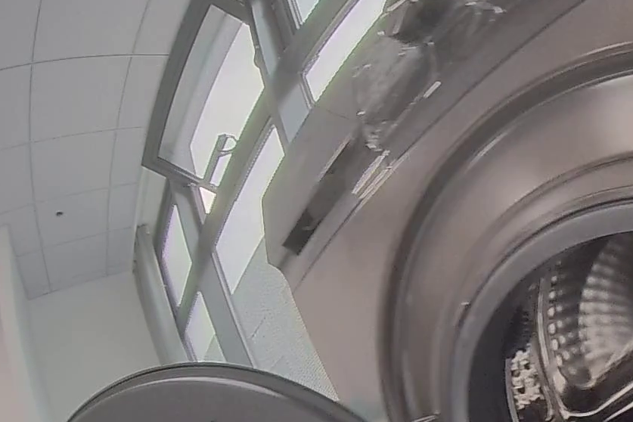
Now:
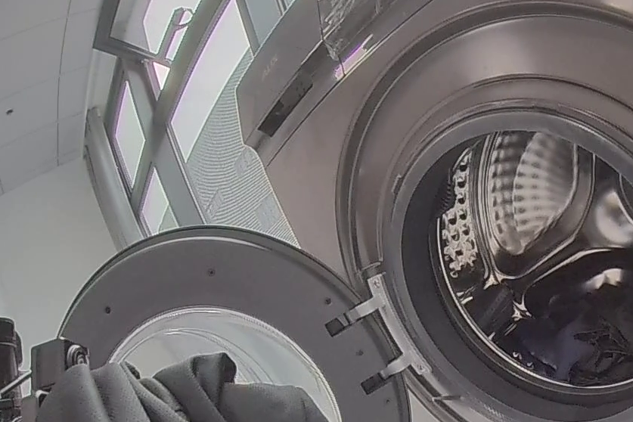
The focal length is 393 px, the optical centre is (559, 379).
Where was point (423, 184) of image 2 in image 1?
[499, 312]
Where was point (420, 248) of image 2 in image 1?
[488, 394]
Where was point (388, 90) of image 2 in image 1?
[447, 186]
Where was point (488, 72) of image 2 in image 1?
[599, 151]
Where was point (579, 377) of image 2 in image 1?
out of view
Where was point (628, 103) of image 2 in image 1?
out of view
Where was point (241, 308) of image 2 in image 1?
out of view
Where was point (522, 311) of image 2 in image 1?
out of view
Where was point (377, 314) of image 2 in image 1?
out of view
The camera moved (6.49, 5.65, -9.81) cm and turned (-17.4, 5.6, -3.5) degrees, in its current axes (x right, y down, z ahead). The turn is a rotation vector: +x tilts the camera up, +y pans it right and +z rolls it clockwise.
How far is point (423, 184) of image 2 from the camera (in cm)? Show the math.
Match in image 1: (499, 312)
Lens distortion: too large to triangulate
Depth by eye ~ 33.0 cm
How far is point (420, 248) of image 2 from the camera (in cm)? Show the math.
Match in image 1: (488, 394)
Lens distortion: too large to triangulate
Depth by eye ~ 39.9 cm
